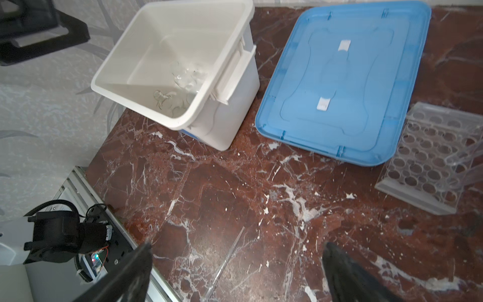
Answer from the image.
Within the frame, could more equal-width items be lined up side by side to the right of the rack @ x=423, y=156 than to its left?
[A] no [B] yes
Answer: [A] no
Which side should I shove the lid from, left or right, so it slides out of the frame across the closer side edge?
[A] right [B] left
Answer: [B] left
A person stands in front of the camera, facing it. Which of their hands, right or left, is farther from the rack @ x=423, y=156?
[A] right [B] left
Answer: [A] right
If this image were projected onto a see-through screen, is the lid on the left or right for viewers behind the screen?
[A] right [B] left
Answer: [B] left
